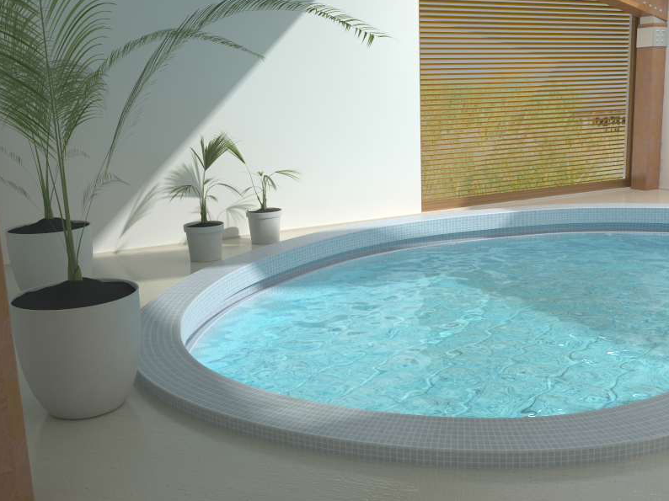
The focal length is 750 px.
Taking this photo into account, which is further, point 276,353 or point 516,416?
point 276,353

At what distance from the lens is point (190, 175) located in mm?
8562

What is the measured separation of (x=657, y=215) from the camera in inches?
375

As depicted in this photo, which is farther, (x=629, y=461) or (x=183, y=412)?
(x=183, y=412)

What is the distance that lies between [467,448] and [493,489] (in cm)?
25

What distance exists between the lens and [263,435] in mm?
3679

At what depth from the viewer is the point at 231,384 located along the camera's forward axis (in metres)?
4.20

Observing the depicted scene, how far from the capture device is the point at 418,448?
3.36 m

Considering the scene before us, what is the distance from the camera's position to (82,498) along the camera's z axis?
3228 millimetres

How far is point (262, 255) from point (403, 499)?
4.64 metres

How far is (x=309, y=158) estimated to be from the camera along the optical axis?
9.20m

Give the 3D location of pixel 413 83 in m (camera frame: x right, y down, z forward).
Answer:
(1.03, -2.17, 9.69)

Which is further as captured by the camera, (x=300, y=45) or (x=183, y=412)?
(x=300, y=45)

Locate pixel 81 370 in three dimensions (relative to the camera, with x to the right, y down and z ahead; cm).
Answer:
(-129, 61, 385)

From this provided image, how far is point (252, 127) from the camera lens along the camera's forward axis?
879 centimetres

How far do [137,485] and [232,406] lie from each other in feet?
2.35

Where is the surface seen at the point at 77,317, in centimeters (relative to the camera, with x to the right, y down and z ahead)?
(-128, 33, 378)

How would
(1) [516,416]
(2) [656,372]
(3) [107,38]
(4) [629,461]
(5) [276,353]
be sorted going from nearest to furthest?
1. (4) [629,461]
2. (1) [516,416]
3. (2) [656,372]
4. (5) [276,353]
5. (3) [107,38]

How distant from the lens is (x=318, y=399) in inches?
188

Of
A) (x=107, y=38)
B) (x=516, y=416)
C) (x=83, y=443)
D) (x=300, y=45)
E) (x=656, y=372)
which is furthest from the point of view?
(x=300, y=45)

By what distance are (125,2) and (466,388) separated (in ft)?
18.3

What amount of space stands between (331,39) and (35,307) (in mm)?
6087

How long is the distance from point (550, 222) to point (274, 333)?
501 centimetres
